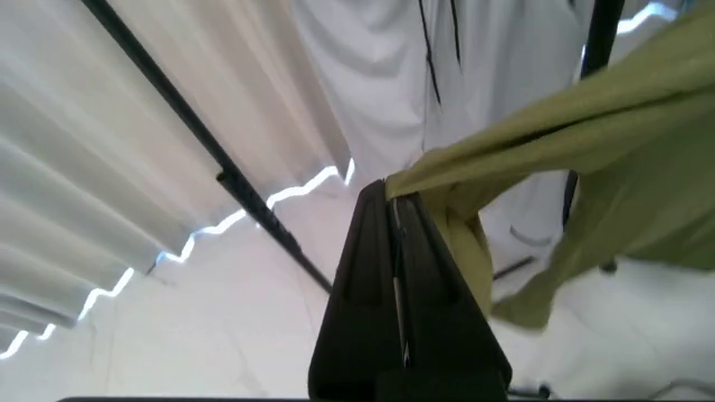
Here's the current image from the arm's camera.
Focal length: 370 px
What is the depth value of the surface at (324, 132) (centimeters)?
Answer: 142.7 centimeters.
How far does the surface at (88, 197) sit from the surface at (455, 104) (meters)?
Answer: 1.304 meters.
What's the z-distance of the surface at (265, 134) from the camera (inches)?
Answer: 55.2 inches.
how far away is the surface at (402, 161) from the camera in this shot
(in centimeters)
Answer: 75.8 centimeters.
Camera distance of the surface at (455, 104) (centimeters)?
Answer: 59.9 centimeters.
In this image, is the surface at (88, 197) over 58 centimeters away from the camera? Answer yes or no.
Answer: Yes.
